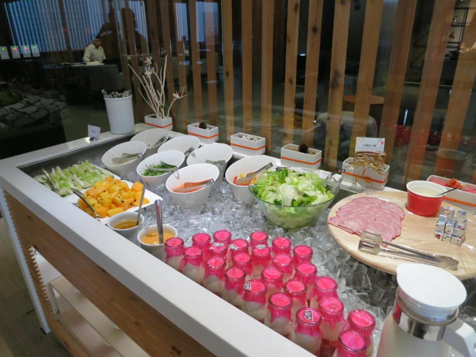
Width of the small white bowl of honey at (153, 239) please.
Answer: 0.11 meters
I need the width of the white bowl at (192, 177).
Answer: 0.18 meters
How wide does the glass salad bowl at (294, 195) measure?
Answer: 0.24 meters
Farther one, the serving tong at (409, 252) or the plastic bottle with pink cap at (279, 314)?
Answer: the serving tong
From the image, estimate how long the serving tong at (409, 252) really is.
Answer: 0.24 meters
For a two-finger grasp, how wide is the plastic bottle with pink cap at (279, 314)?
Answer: 0.05 meters
